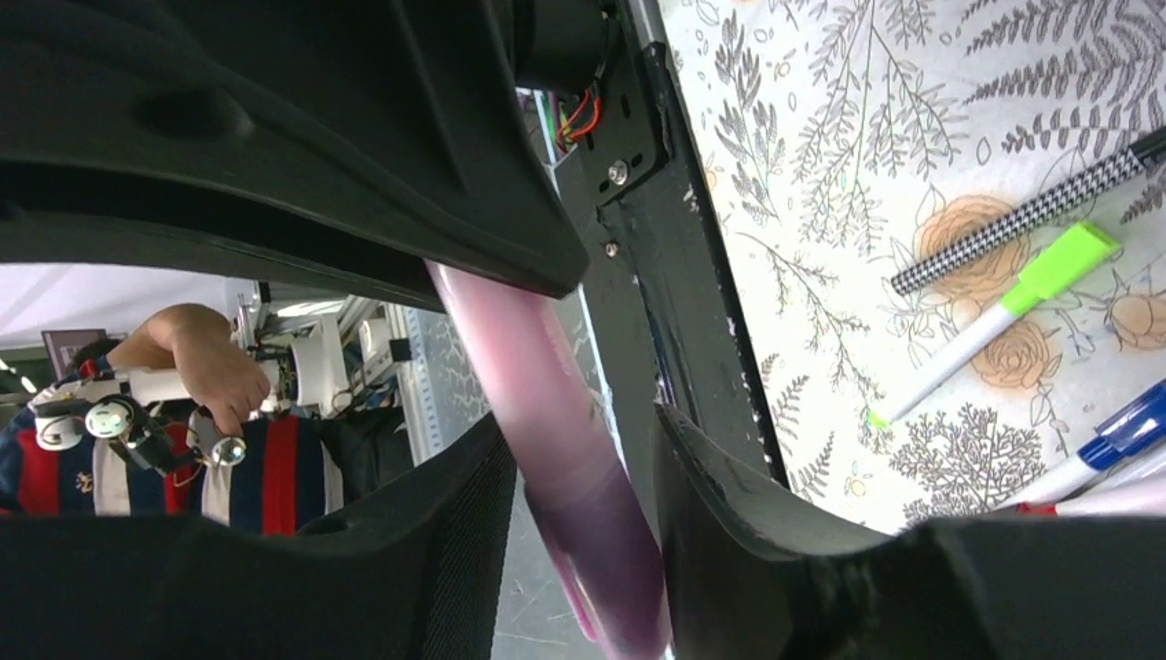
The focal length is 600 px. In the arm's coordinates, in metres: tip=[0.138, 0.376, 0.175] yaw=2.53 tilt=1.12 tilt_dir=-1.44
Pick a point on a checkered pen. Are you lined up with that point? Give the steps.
Checkered pen: at (1119, 168)
Going straight down, the gripper lands at: (916, 343)
Gap right in the image ≈ 0.061 m
Gap up in the image ≈ 0.064 m
Image right, in the arm's axes = (cos(yaw), sin(yaw)) = (cos(2.53), sin(2.53)) = (-0.819, 0.574)
Image up, in the arm's axes = (-sin(yaw), cos(yaw)) = (-0.574, -0.819)
Move = gap right × image right + gap up × image up = 0.061 × (-0.819, 0.574) + 0.064 × (-0.574, -0.819) = (-0.087, -0.017) m
Target = tip + move = (0.138, 0.376) + (-0.087, -0.017) = (0.051, 0.359) m
Distance to move = √((-0.087)² + (-0.017)²) = 0.089 m
Lined up (within 0.02 m)? 0.089 ≥ 0.02, so no
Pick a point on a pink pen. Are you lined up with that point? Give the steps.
Pink pen: at (580, 498)
Going straight down, the gripper lands at: (916, 343)
Gap right in the image ≈ 0.030 m (measured in the arm's xy plane; from this camera angle, the point appears left of the landing spot)
Gap up in the image ≈ -0.007 m
Image right, in the arm's axes = (cos(yaw), sin(yaw)) = (cos(2.53), sin(2.53)) = (-0.819, 0.574)
Image up, in the arm's axes = (-sin(yaw), cos(yaw)) = (-0.574, -0.819)
Move = gap right × image right + gap up × image up = 0.030 × (-0.819, 0.574) + (-0.007) × (-0.574, -0.819) = (-0.021, 0.023) m
Target = tip + move = (0.138, 0.376) + (-0.021, 0.023) = (0.117, 0.399) m
Distance to move = √((-0.021)² + 0.023²) = 0.031 m
Lined up (within 0.02 m)? 0.031 ≥ 0.02, so no
